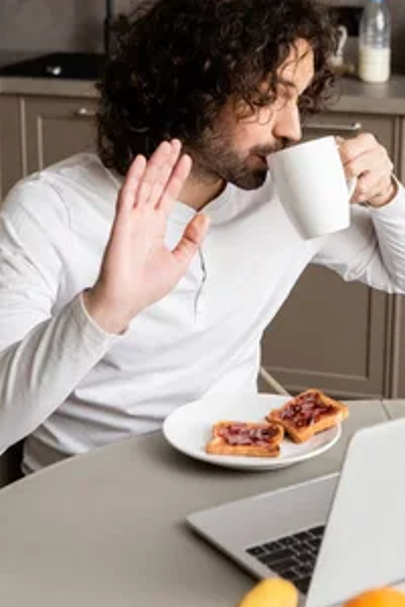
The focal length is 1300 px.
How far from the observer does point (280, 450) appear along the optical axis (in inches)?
54.0

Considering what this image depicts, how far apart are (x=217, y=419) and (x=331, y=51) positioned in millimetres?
702

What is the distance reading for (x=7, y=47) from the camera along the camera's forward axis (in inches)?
161

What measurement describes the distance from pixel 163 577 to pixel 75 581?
0.08 m

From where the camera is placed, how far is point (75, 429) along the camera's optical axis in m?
1.66

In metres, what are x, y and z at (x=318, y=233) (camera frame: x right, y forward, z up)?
(0.14, 1.54, 0.08)

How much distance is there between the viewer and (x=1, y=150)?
3.58 meters

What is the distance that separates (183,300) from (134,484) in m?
0.43

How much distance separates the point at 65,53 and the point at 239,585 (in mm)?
3048

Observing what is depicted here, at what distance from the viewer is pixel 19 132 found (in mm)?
3546

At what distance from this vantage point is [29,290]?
1.47 metres

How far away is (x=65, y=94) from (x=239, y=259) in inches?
72.2

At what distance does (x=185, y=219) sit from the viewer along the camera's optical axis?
172 cm

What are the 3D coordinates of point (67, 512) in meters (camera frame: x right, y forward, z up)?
(-0.13, 1.27, -0.20)

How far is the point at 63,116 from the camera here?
3497 mm

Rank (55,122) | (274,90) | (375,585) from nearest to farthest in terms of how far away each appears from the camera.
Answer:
(375,585), (274,90), (55,122)

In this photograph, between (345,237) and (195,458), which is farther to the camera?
(345,237)

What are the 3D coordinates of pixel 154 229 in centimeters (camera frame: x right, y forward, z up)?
(-5, 133, 8)

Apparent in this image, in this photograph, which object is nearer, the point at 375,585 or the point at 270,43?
the point at 375,585

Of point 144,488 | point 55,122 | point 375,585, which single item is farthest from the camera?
point 55,122

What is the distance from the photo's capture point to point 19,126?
354 cm

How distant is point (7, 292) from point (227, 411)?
0.28 metres

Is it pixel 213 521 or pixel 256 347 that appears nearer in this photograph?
pixel 213 521
